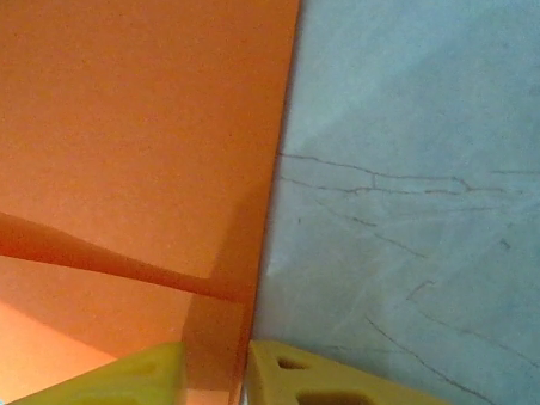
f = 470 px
**Question:** how much further forward from fingertips to the orange paper sheet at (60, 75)
**Answer:** Roughly 2.8 cm ahead of the tips.

**Question:** In this picture, the orange paper sheet is left of the gripper or right?
**Answer:** Pretty sure it's left.

